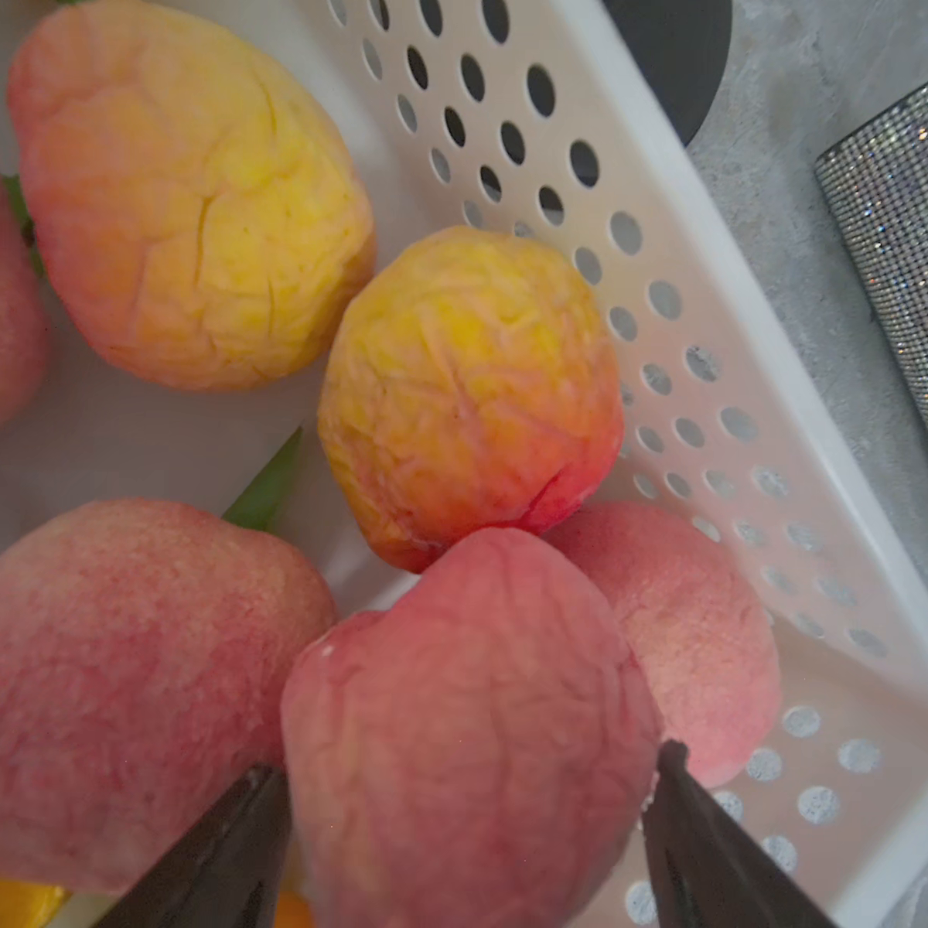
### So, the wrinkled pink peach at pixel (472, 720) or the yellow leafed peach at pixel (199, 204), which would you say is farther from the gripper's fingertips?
The yellow leafed peach.

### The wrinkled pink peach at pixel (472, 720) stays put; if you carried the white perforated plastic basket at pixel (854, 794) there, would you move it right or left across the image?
Left.

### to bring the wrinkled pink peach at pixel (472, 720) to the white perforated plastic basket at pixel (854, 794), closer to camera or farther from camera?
Farther.

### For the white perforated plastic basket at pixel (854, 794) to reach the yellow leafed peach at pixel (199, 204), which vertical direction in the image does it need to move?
Up.

